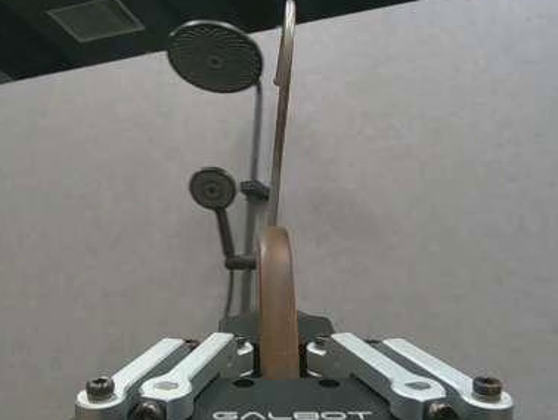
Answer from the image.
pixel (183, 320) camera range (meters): 1.532
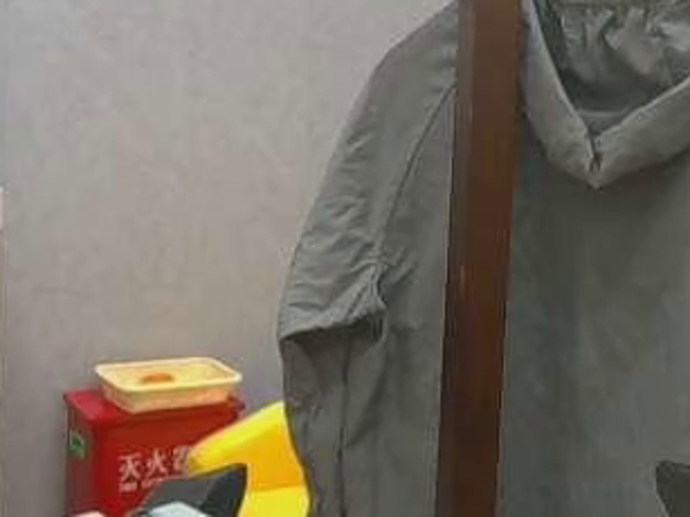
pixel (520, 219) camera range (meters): 0.691
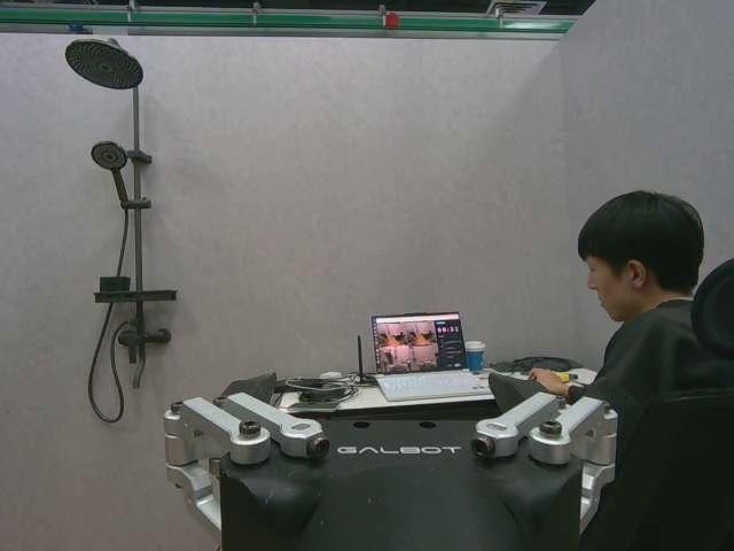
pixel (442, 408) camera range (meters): 1.369
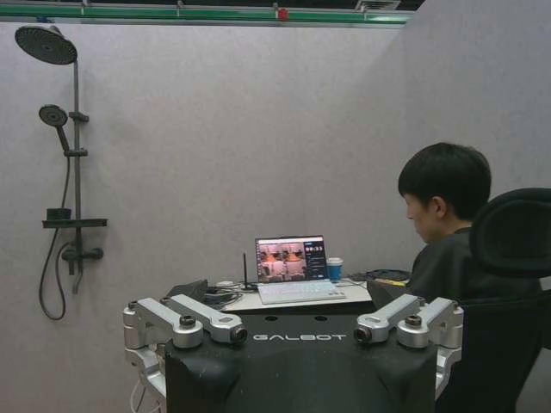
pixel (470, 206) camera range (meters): 0.809
